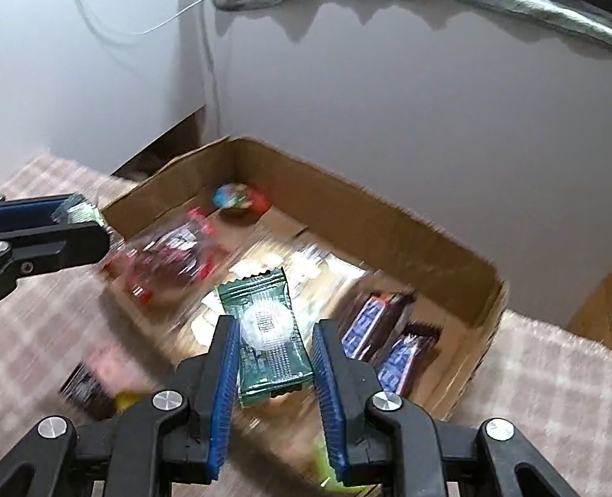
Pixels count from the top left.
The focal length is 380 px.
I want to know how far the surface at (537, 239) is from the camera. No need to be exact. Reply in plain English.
The surface at (537, 239) sits about 659 mm away.
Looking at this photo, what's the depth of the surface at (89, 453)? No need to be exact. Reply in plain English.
It's 61 mm away.
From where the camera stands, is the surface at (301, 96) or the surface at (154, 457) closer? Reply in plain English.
The surface at (154, 457) is closer to the camera.
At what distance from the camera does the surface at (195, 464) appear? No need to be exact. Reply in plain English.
The camera is 66 mm from the surface at (195, 464).
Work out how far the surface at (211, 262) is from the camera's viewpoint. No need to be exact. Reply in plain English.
Maybe 240 mm.
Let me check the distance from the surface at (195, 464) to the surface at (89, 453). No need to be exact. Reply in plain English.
About 23 mm, straight-line.
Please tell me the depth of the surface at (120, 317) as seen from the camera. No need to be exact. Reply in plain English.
263 mm from the camera.
